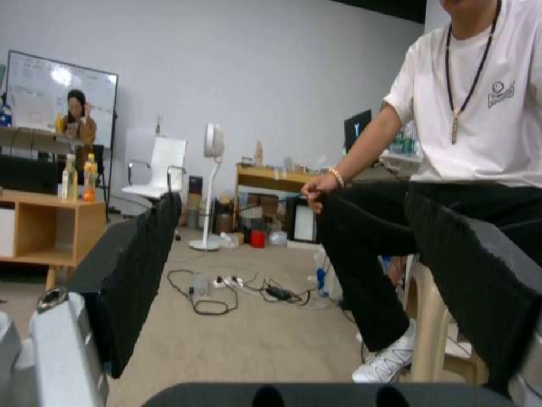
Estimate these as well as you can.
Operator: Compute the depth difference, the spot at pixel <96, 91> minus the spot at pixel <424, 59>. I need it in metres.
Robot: 3.29 m behind.
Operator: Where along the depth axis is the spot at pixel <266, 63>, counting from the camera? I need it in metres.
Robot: Roughly 4.75 m from the viewpoint.
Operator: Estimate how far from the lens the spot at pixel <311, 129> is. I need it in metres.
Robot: The spot at pixel <311, 129> sits about 4.86 m away.
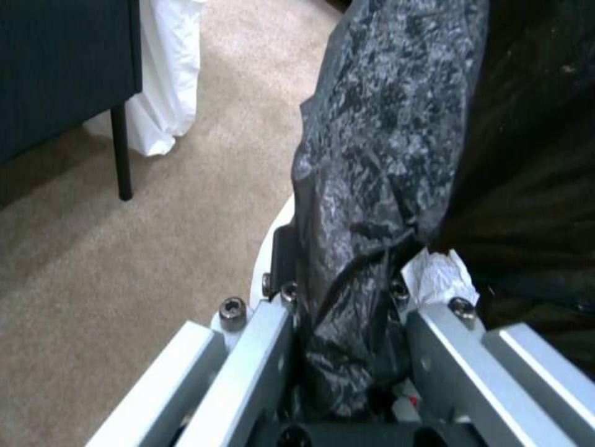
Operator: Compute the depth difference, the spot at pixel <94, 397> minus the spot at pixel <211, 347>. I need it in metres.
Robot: 0.35 m behind.
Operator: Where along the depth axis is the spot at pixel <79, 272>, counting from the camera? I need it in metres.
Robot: Roughly 0.52 m from the viewpoint.
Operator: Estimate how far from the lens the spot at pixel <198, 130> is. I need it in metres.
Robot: The spot at pixel <198, 130> sits about 0.80 m away.
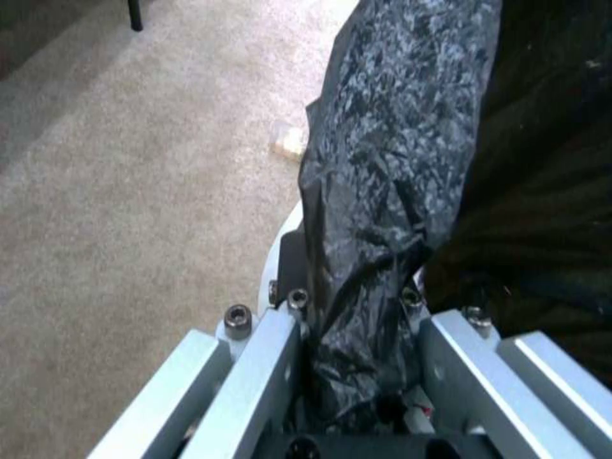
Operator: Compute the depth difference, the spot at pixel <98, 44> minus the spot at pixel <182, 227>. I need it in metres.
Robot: 0.17 m behind.
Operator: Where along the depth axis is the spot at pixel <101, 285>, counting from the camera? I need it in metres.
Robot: Roughly 0.45 m from the viewpoint.
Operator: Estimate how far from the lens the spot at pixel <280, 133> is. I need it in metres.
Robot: The spot at pixel <280, 133> sits about 0.70 m away.
